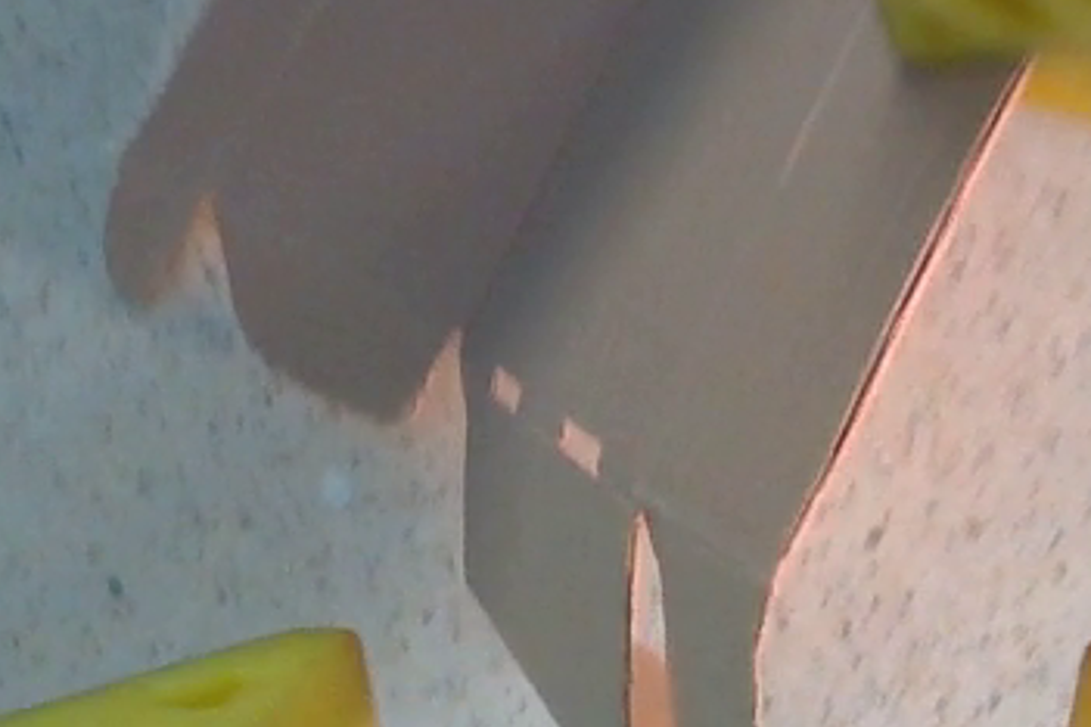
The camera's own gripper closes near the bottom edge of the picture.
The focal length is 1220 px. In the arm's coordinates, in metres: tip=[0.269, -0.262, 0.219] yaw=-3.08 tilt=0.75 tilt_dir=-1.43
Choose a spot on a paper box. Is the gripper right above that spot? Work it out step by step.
Paper box: at (539, 88)
Where the gripper would land: (787, 638)
Gap right in the picture ≈ -0.066 m
Gap up in the picture ≈ 0.146 m
Picture right, in the arm's axes = (cos(yaw), sin(yaw)) = (cos(-3.08), sin(-3.08)) = (-0.998, -0.062)
Picture up, in the arm's axes = (-sin(yaw), cos(yaw)) = (0.062, -0.998)
Move = gap right · picture right + gap up · picture up = -0.066 · (-0.998, -0.062) + 0.146 · (0.062, -0.998) = (0.075, -0.142) m
Target = tip + move = (0.269, -0.262) + (0.075, -0.142) = (0.344, -0.404) m
Length of the move = √(0.075² + (-0.142)²) = 0.161 m
Lined up (within 0.02 m)? 0.161 ≥ 0.02, so no
